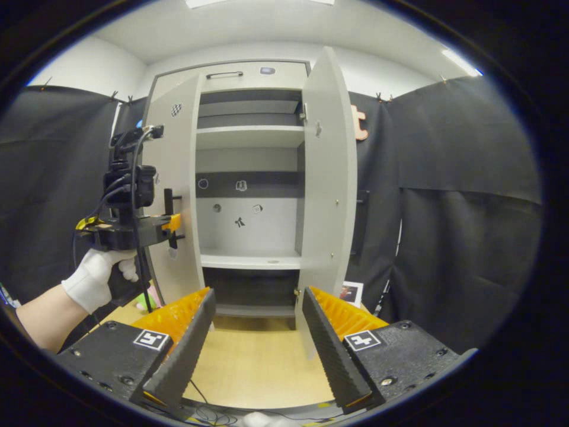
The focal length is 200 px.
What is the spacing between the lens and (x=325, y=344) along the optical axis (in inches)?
3.15

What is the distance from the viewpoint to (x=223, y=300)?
2.278ft

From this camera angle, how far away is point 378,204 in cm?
108.3

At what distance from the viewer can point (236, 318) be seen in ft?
2.309

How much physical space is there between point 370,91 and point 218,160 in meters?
1.220

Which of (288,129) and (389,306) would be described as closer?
(288,129)

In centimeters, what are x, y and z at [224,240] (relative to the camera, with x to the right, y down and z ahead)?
(-26.8, 13.9, 82.0)

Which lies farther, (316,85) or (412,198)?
(412,198)

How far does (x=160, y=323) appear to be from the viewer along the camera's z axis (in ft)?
0.242

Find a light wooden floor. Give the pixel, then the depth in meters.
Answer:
(256, 355), 0.484 meters

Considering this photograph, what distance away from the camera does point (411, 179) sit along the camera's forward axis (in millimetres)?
968

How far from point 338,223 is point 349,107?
185 millimetres

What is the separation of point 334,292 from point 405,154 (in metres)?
1.156

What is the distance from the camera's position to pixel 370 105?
100.0 cm

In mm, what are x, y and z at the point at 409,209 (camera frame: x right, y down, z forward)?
(800, -33, 1020)

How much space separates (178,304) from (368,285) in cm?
136.7

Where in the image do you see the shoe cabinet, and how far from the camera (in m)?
(250,76), 0.434 m

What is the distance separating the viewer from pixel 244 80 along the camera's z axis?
1.428 ft
